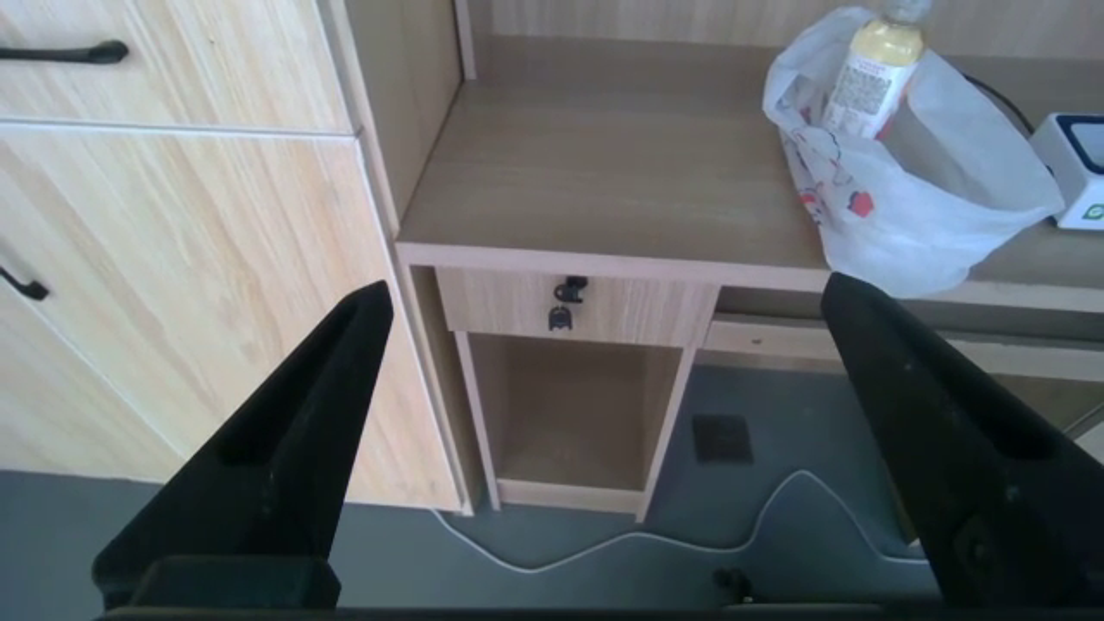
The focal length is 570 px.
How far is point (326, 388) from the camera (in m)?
0.096
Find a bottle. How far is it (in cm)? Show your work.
Pixel: (887, 43)
Endpoints: (849, 51), (908, 78)
Size in the image = √((908 - 849)² + (78 - 51)²) = 65 px
True size ≈ 5.8 cm
Depth = focal length × true size / size in the image = 570 × 5.8 / 65 = 50.9 cm
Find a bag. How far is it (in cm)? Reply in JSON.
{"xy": [918, 199], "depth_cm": 41.4}
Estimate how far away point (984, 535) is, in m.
0.081
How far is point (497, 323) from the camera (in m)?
0.595
